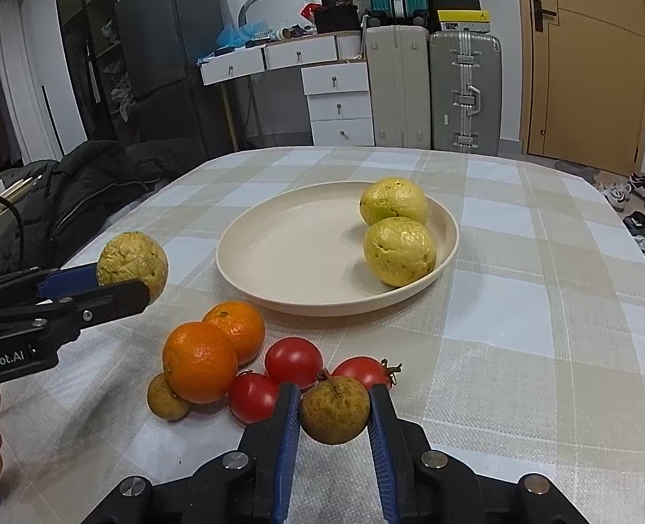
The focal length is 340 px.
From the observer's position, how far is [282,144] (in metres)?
2.530

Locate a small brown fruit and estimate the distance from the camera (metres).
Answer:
(335, 409), 0.094 metres

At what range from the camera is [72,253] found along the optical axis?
0.643 meters

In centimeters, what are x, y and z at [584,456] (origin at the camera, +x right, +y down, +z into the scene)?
(13.4, 9.3, 11.4)

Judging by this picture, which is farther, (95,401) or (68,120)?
(68,120)

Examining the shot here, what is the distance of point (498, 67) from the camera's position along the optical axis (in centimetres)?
130.0

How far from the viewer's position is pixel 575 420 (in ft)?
0.434

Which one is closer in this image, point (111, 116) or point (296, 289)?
point (296, 289)

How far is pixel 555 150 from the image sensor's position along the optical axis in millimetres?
1853

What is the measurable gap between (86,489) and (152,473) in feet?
0.168

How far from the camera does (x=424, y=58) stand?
1.440 metres

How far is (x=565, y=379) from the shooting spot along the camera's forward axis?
0.155 metres

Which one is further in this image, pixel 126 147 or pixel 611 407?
pixel 126 147

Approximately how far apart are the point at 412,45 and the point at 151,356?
69.43 inches

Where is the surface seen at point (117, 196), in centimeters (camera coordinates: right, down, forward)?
(-54.0, -19.3, 78.1)

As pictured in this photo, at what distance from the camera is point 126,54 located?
1.949 meters

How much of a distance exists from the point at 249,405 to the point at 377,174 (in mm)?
362

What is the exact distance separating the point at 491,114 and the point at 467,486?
1799 mm

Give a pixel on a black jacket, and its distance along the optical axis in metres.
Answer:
(94, 189), 0.699 metres
